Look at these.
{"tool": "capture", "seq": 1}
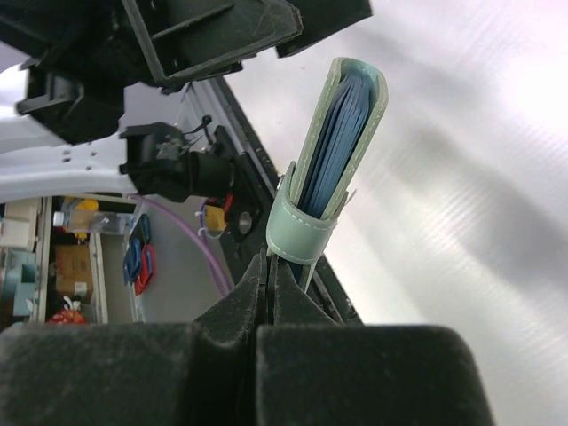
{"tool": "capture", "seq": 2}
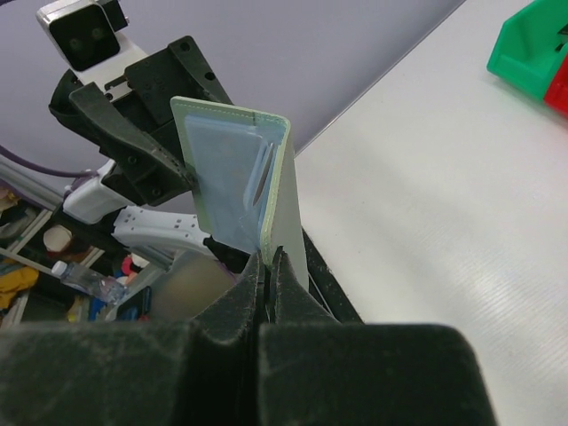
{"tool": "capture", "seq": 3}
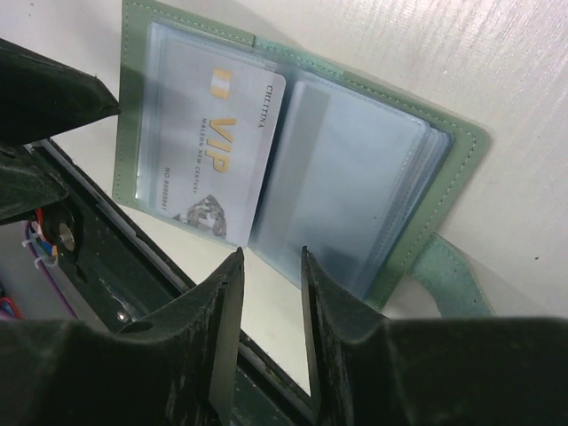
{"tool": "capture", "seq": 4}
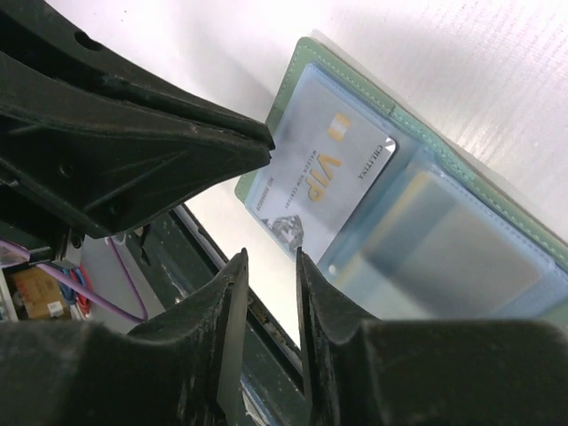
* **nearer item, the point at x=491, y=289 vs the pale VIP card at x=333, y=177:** The point at x=491, y=289.
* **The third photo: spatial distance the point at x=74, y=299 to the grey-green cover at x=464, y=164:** 0.440 m.
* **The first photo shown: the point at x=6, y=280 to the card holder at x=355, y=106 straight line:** 2.503 m.
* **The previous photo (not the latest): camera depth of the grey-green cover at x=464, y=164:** 0.121 m.
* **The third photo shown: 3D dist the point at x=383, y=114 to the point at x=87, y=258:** 0.337 m.
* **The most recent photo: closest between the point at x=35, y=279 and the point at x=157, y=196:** The point at x=157, y=196.
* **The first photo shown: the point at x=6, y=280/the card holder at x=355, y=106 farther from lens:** The point at x=6, y=280.
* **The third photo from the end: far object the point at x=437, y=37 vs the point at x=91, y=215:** The point at x=437, y=37.
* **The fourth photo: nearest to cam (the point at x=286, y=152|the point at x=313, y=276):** The point at x=313, y=276.
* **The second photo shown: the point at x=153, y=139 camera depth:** 0.235 m.
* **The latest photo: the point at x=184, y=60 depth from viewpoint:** 0.252 m.
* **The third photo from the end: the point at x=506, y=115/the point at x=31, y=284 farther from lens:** The point at x=31, y=284.
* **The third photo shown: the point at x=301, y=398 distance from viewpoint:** 0.219 m.
